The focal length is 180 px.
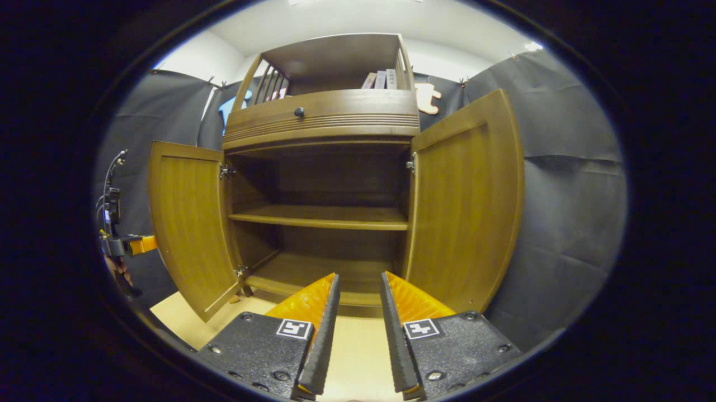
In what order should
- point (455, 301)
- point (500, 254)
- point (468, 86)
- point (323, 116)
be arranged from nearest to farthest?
point (500, 254) < point (455, 301) < point (323, 116) < point (468, 86)

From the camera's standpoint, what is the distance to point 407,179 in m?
0.458

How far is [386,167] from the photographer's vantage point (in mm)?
718

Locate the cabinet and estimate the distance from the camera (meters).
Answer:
(321, 184), 0.742 meters

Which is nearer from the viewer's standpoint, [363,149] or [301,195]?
[363,149]

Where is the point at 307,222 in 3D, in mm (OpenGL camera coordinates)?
(-131, -50, -441)

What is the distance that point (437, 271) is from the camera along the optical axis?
26.9 centimetres

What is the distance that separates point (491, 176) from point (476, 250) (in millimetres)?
98

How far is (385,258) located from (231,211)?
0.684 metres

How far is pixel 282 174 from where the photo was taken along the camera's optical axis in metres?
0.744

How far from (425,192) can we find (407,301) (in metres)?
0.278

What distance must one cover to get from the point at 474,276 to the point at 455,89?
4.754 feet

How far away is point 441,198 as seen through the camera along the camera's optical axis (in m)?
0.269

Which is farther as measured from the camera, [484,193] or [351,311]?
[351,311]

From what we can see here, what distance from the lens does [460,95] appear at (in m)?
0.927

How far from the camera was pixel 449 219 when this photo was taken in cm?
24.3

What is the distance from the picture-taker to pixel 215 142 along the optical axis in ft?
2.495

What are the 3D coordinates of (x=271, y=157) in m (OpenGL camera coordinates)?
(-0.322, 0.200, -0.580)
